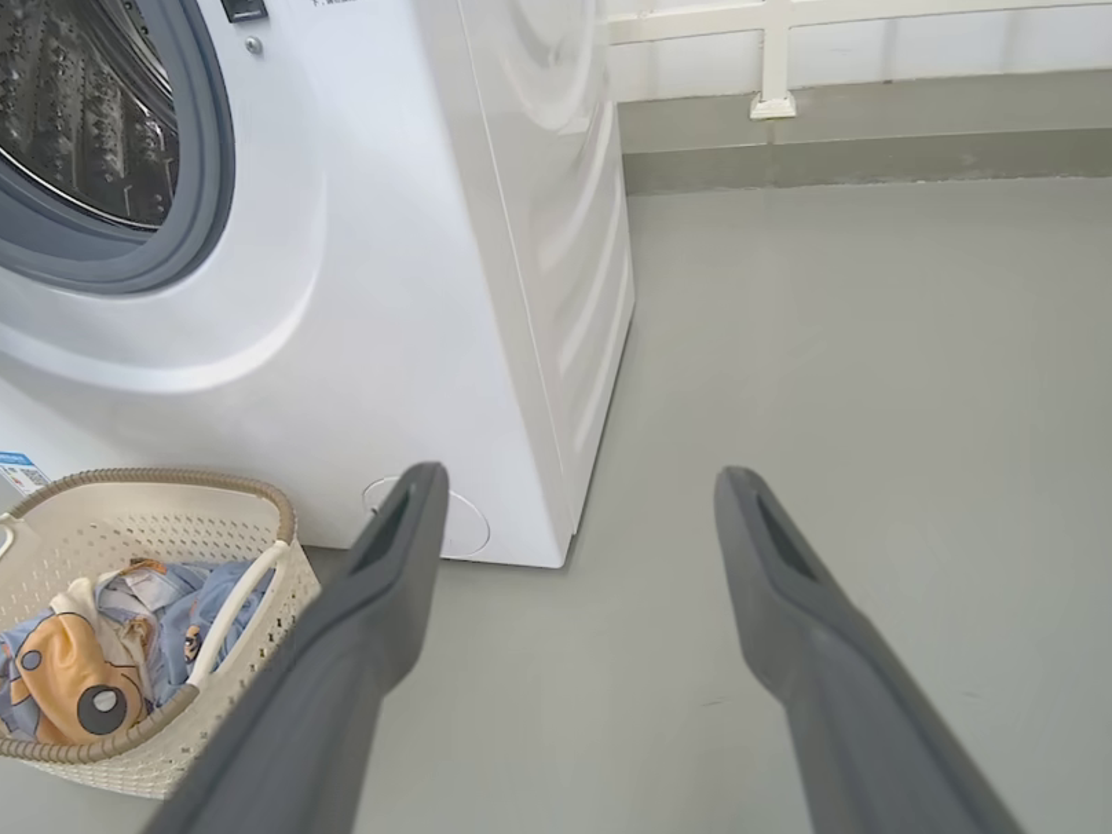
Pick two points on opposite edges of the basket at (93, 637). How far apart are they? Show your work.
Physical size ≈ 21.8 cm
Edge pixels: (17, 757), (200, 472)
Apparent size = sqrt((200 - 17)^2 + (757 - 472)^2) = 339 px
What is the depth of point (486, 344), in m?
0.404
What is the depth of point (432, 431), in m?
0.463
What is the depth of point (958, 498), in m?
0.558
